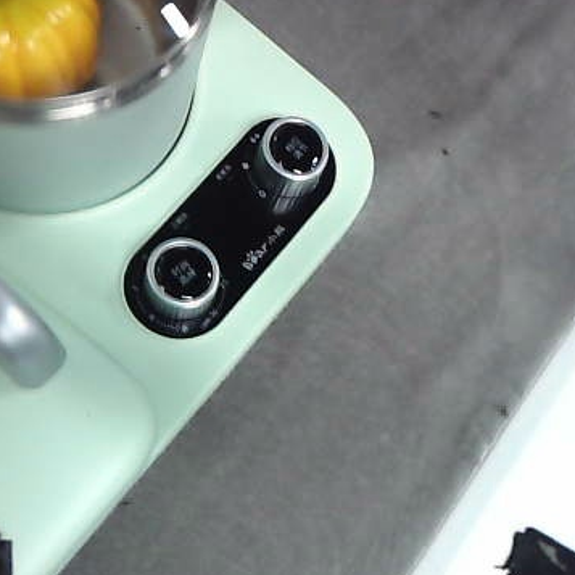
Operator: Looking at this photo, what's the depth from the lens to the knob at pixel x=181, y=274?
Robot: ~32.6 centimeters.
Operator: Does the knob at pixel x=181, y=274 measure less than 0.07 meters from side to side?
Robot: Yes.
